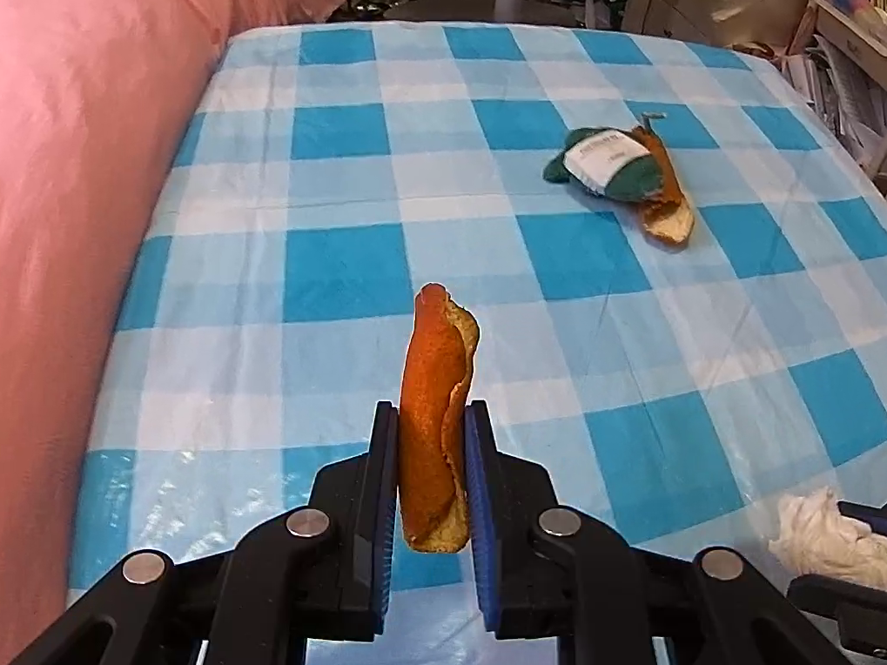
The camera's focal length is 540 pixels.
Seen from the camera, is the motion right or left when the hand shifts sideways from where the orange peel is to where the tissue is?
right
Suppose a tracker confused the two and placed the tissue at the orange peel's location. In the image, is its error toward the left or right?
left
